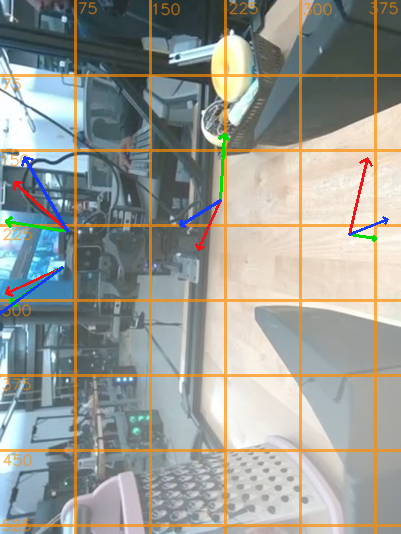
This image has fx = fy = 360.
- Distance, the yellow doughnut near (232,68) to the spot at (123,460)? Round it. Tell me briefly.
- Around 4.78 meters, point to point.
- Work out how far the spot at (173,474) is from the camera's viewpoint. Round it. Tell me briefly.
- 0.37 meters from the camera.
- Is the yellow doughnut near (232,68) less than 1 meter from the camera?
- yes
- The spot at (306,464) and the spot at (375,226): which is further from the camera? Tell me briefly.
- The spot at (306,464) is deeper.
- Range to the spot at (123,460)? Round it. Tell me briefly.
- Somewhere near 4.38 meters.
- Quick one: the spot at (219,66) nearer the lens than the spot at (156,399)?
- yes
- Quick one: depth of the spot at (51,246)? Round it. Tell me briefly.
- The camera is 1.36 meters from the spot at (51,246).
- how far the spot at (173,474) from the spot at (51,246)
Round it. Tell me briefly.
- About 1.16 meters.
